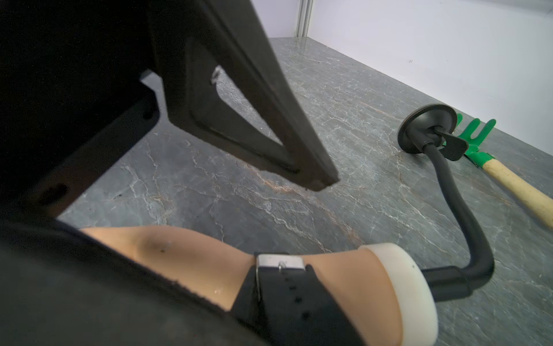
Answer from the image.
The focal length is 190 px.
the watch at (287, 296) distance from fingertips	3.5 centimeters.
